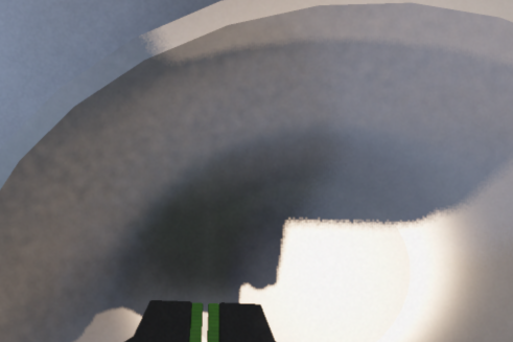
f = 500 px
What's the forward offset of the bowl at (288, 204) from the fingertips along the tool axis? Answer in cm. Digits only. 1.5
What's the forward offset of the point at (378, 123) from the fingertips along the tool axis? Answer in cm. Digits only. 1.0
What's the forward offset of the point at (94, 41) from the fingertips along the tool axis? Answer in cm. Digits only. 1.9
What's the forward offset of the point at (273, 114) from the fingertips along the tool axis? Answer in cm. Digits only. 0.9
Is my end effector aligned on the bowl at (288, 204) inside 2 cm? no
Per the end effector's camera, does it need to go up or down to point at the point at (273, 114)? up
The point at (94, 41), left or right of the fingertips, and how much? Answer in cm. 2.3 to the left
